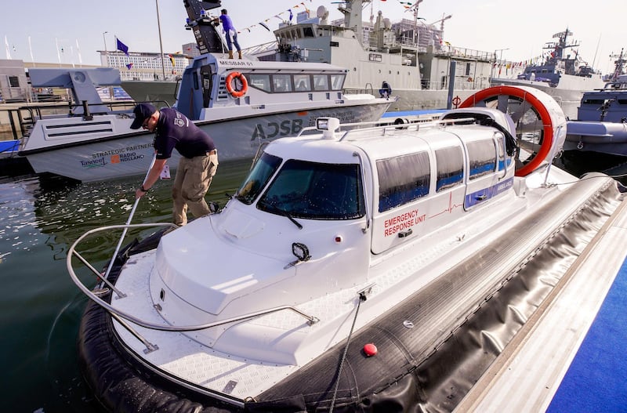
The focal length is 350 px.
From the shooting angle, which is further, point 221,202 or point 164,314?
point 221,202

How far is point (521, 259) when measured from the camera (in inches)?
167

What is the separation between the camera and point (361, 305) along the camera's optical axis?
299cm

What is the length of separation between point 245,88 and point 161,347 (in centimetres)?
946

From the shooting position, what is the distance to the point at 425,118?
5238 mm

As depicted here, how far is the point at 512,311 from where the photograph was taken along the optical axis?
3.55 metres

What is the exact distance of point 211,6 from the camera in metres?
11.5

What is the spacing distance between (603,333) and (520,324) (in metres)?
1.02

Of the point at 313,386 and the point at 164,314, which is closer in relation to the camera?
the point at 313,386

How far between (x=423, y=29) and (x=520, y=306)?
3135 cm

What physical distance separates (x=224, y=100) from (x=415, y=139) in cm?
825

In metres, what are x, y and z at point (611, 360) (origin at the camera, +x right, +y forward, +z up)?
(2.84, 3.35, -1.47)

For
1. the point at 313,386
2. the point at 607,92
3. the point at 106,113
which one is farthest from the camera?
the point at 607,92

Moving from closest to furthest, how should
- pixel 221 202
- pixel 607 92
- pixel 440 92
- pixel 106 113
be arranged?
pixel 221 202
pixel 106 113
pixel 607 92
pixel 440 92

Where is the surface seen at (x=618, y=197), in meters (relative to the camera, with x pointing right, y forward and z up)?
(6.42, 7.39, 0.20)

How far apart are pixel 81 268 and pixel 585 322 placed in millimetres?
6700

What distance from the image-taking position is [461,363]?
9.55ft

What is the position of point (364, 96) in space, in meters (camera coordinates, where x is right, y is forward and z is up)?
(2.11, 14.46, 4.51)

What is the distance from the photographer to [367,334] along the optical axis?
2.83 m

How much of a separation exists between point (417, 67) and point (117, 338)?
26637 mm

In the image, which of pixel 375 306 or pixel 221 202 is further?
pixel 221 202

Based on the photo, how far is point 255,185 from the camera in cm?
354

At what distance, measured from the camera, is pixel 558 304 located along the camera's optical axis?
3.90m
